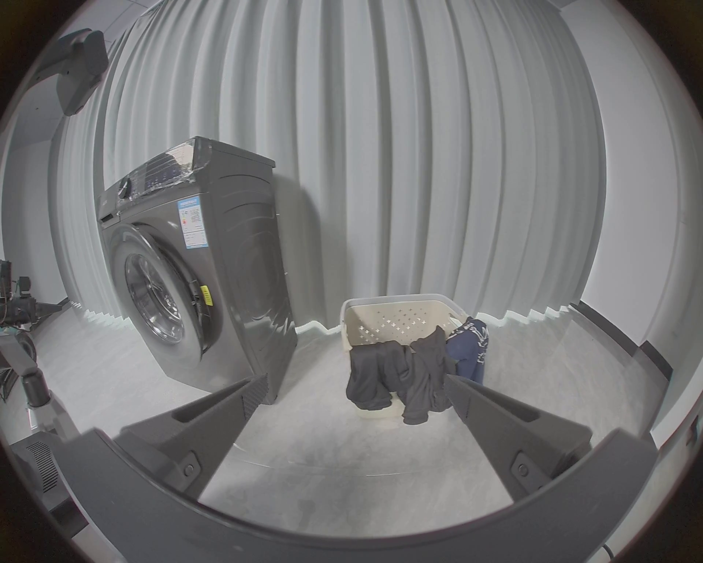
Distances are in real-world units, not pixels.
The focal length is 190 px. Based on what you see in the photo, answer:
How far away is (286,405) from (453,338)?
0.613 m

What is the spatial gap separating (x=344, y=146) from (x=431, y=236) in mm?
580

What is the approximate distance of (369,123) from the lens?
25.16 inches

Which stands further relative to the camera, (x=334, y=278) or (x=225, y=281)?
(x=334, y=278)

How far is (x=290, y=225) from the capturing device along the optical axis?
0.816 m

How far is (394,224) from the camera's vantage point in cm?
85.1

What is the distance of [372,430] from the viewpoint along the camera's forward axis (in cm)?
52.8

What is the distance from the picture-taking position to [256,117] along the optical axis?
645 mm

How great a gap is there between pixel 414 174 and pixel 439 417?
0.936 metres

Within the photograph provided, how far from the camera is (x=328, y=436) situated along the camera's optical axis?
0.510 metres

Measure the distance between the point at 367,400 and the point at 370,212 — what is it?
697 millimetres

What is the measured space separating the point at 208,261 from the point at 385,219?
2.275 ft

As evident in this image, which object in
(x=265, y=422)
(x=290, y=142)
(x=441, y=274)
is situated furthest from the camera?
(x=441, y=274)

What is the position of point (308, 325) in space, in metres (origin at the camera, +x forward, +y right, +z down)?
(1.043, -0.245, 0.245)

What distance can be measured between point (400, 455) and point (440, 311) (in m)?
0.497

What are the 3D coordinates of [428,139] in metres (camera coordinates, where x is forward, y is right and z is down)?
(0.679, 0.331, -0.617)

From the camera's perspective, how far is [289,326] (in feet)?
2.714

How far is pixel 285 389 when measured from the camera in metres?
0.673

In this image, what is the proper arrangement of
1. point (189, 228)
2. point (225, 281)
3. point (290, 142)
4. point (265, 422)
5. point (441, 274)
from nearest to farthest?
point (189, 228)
point (225, 281)
point (265, 422)
point (290, 142)
point (441, 274)

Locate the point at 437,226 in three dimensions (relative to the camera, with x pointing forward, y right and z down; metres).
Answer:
(0.844, 0.408, -0.261)

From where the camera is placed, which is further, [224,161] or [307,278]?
[307,278]

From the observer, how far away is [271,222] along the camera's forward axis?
0.639 metres

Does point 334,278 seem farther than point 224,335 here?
Yes
